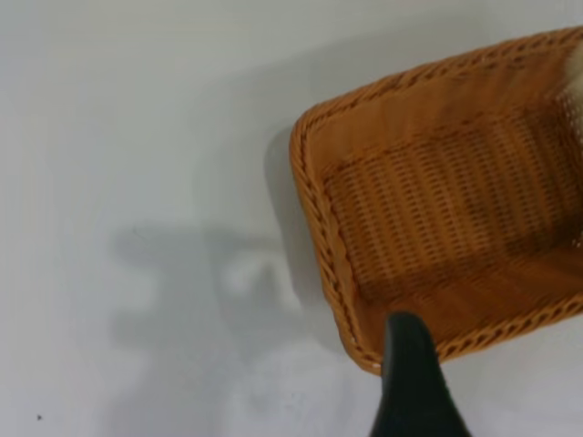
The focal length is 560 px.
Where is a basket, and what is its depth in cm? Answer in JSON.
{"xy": [438, 201], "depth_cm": 48.4}
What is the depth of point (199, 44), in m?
0.485
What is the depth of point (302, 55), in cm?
49.8
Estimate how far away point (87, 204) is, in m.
0.459
